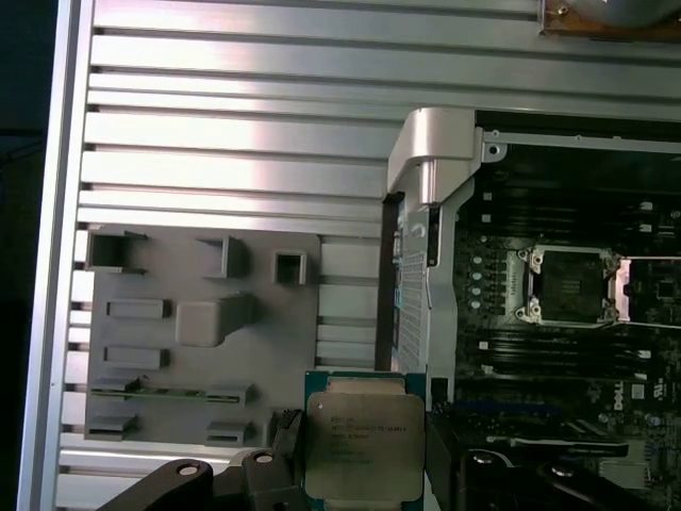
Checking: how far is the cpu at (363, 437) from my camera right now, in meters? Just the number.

0.151

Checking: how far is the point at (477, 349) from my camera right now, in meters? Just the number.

0.388

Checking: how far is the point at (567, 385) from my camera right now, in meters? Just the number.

0.391

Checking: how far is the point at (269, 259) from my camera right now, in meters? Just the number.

0.409

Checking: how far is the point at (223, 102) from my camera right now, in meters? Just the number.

0.419

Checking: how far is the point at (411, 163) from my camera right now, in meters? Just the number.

0.264

